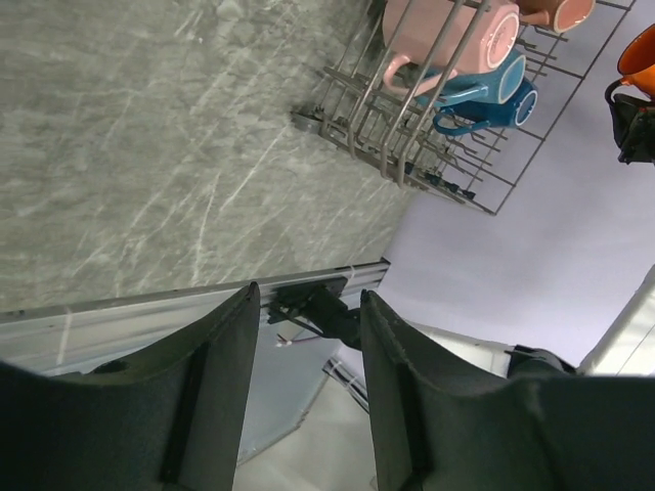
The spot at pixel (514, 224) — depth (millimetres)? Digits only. 790
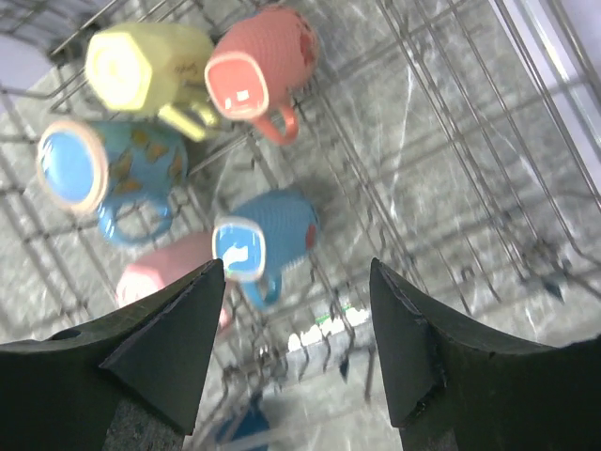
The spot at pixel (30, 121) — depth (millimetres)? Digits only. 507
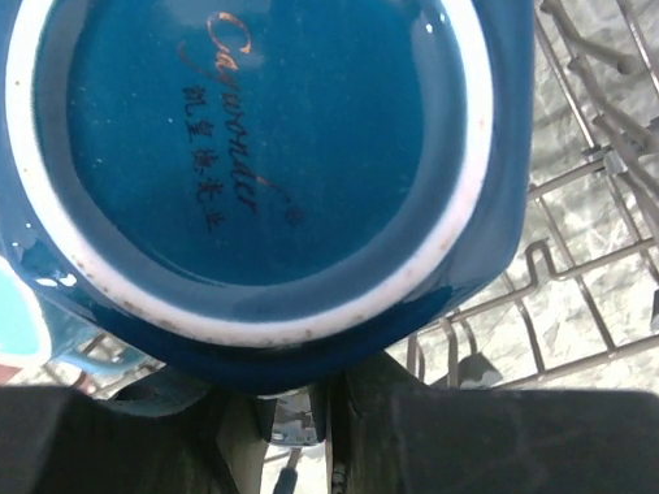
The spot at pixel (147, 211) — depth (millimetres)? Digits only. 79
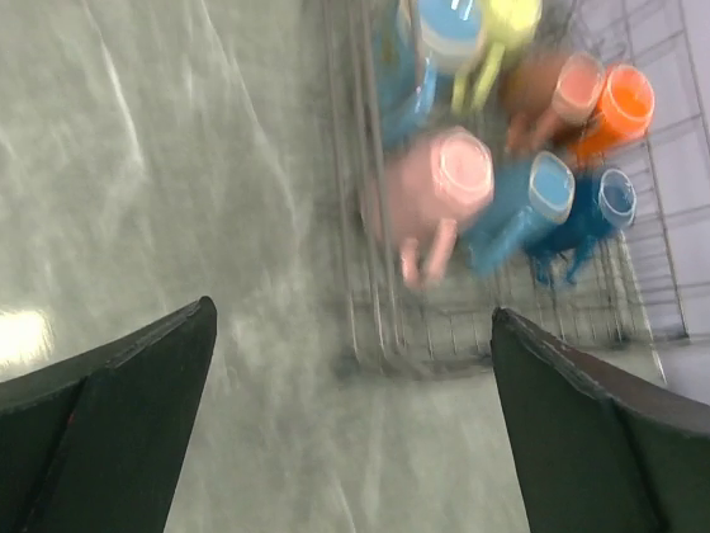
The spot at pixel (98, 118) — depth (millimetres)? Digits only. 399
